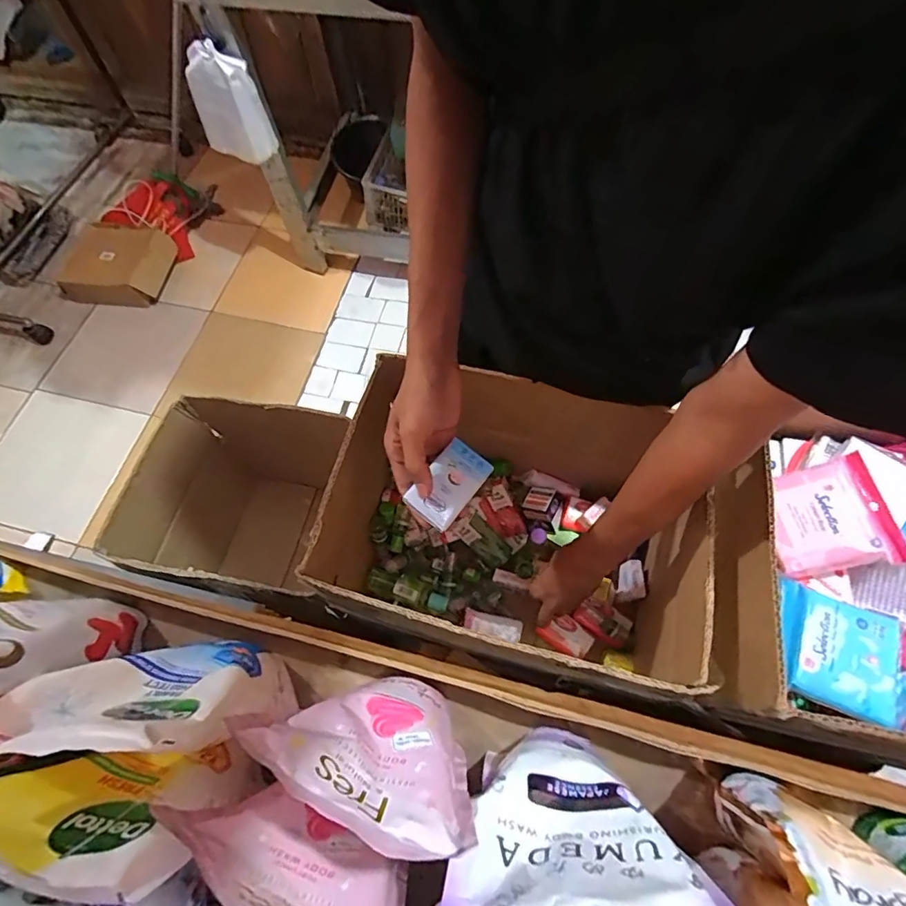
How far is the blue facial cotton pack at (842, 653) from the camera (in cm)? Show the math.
Edges: (780, 576), (905, 729)
Physical size ≈ 17.0 cm
Size in the image = √((905 − 780)² + (729 − 576)²) = 198 px
Focal length ≈ 500 px
Distance = focal length × physical size / size in the image = 500 × 17.0 / 198 = 42.9 cm
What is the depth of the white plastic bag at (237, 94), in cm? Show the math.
Edges: (206, 38), (258, 166)
Physical size ≈ 32.9 cm
Size in the image = √((258 − 206)² + (166 − 38)²) = 138 px
Distance = focal length × physical size / size in the image = 500 × 32.9 / 138 = 119.2 cm
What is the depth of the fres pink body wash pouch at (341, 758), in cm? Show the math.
Edges: (244, 750), (463, 750)
Physical size ≈ 13.3 cm
Size in the image = 463 − 244 = 219 px
Distance = focal length × physical size / size in the image = 500 × 13.3 / 219 = 30.4 cm
